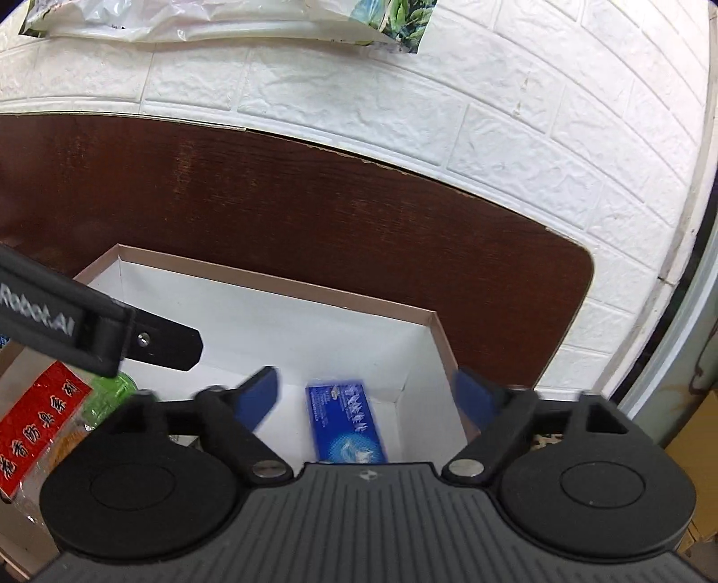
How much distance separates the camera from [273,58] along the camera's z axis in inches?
9.07

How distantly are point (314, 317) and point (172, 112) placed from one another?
23.4cm

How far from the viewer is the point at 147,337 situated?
10.4 centimetres

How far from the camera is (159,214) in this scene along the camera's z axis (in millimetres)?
248

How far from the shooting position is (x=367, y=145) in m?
0.276

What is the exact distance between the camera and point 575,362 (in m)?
0.427

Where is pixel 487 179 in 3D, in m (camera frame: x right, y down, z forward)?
(0.115, -0.107, 0.298)

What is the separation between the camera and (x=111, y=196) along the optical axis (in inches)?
9.26

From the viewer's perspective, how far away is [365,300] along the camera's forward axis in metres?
0.285

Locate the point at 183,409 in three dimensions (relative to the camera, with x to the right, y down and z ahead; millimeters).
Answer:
(-50, 33, 78)

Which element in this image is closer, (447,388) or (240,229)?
(447,388)

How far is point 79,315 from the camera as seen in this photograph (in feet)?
0.224

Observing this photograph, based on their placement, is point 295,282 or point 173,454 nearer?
point 173,454

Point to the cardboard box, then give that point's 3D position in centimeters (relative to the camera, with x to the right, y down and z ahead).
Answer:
[278, 284], at (-7.5, -0.5, 27.3)

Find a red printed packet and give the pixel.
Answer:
(36, 421)

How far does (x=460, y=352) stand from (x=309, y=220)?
7.66 inches

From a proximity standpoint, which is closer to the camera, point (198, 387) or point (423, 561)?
point (423, 561)

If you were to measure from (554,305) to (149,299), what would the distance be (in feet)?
1.326

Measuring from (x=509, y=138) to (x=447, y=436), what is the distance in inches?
10.64
